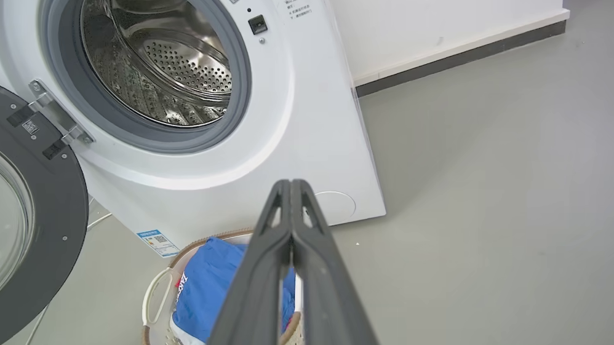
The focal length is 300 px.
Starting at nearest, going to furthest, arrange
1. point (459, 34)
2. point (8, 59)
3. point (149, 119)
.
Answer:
1. point (8, 59)
2. point (149, 119)
3. point (459, 34)

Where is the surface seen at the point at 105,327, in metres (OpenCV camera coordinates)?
(-0.536, 0.414, 0.762)

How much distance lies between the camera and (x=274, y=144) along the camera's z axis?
0.558 metres

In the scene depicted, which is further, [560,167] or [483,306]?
[560,167]

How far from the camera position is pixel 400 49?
1031mm

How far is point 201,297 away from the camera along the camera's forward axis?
1.878ft

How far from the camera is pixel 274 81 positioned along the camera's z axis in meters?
0.493

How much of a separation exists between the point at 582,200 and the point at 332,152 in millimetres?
490

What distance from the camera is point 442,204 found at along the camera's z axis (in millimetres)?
701

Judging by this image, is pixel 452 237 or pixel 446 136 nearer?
pixel 452 237

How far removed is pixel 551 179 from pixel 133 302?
3.436 ft

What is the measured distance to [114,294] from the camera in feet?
2.753

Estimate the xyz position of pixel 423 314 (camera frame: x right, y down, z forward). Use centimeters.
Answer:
(20.4, 25.0, 54.7)

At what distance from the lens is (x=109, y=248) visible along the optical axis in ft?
3.335

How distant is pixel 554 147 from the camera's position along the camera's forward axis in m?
0.707

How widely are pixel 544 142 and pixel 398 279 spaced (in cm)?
47.7

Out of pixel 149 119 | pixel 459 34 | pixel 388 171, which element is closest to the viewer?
pixel 149 119

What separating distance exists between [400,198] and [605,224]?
0.364 metres

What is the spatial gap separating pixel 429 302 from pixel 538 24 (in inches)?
37.84

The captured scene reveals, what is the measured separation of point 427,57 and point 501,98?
27.8 centimetres

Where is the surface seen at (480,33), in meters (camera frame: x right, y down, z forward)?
(0.557, -0.448, 1.003)

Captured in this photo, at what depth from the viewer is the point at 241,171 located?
607 mm
